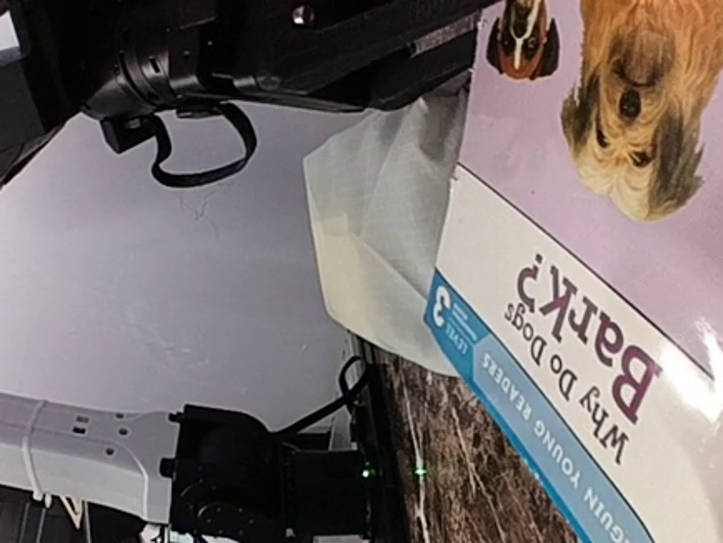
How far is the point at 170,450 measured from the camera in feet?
1.108

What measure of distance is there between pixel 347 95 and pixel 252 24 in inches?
1.88

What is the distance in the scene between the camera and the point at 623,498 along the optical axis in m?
0.116

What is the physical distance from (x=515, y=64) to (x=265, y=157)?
1.085ft

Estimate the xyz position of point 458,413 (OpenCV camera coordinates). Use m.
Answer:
(0.046, 0.066, 0.257)

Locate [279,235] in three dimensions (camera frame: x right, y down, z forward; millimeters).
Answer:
(-74, -33, 512)

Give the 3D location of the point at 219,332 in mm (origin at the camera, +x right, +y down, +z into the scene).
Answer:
(-149, 63, 584)

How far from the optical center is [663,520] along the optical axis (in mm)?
103

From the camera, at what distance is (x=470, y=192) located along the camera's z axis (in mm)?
183

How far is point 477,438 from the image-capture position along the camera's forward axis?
0.767 ft

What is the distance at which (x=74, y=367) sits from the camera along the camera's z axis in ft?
1.943

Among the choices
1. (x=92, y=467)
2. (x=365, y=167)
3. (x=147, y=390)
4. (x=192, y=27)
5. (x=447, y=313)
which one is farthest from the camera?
(x=147, y=390)

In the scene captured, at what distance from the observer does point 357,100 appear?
0.645 feet

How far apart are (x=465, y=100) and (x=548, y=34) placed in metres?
0.073

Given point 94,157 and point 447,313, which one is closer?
point 447,313

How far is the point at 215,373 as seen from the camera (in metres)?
0.624

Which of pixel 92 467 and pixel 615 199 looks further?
pixel 92 467

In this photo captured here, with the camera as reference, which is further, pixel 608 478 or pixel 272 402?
pixel 272 402

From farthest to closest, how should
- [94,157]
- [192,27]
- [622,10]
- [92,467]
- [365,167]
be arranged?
[94,157]
[92,467]
[365,167]
[192,27]
[622,10]

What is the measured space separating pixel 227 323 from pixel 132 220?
0.501ft

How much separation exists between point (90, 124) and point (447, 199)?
33.5 centimetres

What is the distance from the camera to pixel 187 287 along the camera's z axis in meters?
0.540

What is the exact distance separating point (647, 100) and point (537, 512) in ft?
0.439
